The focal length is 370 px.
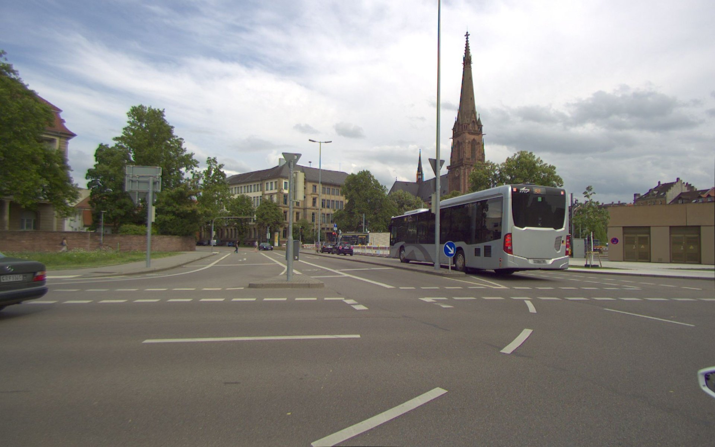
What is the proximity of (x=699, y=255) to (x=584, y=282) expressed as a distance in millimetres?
24955

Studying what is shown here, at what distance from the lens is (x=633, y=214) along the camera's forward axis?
30.4 meters

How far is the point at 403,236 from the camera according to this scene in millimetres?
21928

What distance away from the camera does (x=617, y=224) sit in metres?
31.2

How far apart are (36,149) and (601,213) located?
4944cm

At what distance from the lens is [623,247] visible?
3118 centimetres

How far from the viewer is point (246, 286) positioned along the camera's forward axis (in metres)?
9.45

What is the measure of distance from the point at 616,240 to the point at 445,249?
25.1m

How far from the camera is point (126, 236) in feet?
149

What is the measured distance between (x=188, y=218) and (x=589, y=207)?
53.2m

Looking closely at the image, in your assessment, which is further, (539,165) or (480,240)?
(539,165)

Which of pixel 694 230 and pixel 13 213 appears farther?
pixel 13 213

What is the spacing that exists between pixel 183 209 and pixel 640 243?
2271 inches

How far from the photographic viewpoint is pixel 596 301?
7968mm

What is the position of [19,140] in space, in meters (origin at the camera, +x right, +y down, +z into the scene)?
(-32.00, -7.70, 34.50)

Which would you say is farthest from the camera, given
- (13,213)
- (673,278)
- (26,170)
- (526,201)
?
(13,213)

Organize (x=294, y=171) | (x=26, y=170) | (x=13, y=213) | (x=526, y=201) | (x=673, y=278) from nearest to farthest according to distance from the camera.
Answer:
(x=294, y=171) < (x=526, y=201) < (x=673, y=278) < (x=26, y=170) < (x=13, y=213)

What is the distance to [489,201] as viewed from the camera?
14.0 meters

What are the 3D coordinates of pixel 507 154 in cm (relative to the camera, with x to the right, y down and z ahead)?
(3107, -1463, 7748)

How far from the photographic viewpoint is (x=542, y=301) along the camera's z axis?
7.99m

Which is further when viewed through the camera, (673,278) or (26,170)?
(26,170)

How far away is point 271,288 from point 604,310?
7.30m

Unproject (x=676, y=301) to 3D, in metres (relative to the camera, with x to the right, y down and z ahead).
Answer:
(7.23, 1.66, 8.39)
